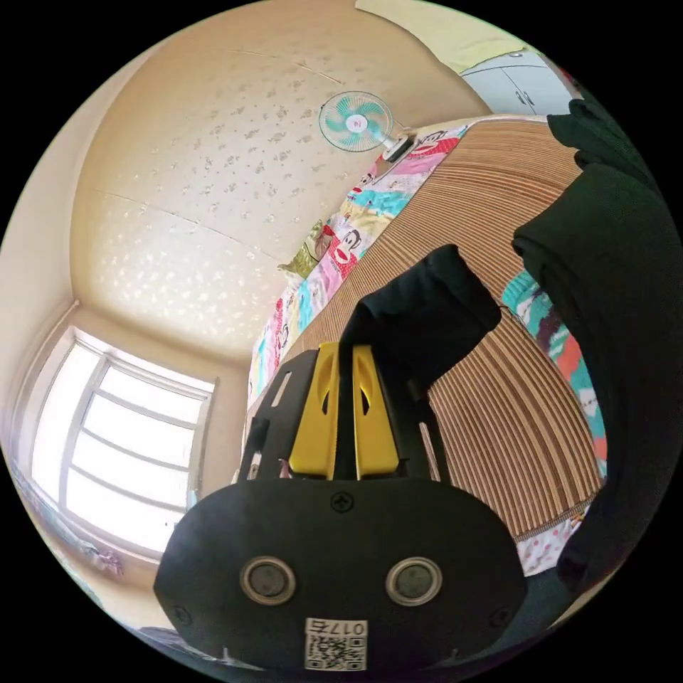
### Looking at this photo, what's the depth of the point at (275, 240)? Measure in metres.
1.34 m

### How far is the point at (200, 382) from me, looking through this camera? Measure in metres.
1.84 m

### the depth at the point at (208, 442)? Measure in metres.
1.51 m

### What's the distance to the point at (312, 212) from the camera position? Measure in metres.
1.24 m

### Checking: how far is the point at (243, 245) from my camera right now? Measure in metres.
1.31 m

